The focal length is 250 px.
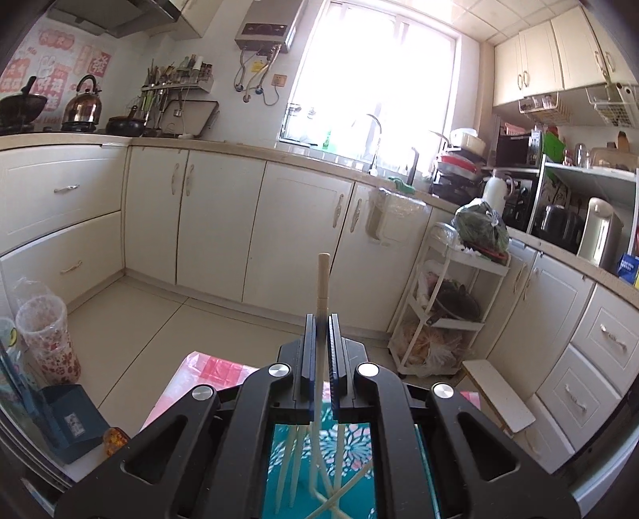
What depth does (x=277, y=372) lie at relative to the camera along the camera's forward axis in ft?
0.255

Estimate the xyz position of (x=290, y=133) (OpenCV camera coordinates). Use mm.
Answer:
(-177, -809, 1428)

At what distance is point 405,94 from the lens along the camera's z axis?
134.4cm

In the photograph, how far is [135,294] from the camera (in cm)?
101.5

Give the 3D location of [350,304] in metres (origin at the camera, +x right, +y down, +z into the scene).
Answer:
(0.153, 0.211, 1.145)

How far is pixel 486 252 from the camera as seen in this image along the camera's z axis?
79.2cm

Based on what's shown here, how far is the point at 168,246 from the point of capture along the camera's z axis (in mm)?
1049

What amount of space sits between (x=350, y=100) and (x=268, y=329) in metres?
1.470

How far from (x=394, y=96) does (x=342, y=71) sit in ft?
1.293

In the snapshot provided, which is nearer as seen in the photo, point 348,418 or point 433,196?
point 348,418

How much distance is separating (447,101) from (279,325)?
6.205ft

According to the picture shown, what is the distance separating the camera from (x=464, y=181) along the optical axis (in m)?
1.194

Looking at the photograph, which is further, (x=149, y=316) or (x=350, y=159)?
(x=350, y=159)

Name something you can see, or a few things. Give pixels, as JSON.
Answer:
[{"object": "chopstick", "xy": [322, 280]}]

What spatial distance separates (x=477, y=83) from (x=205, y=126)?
1.983 metres

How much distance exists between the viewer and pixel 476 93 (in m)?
1.228

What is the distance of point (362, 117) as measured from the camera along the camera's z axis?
1.379 metres

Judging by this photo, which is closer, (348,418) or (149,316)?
(348,418)
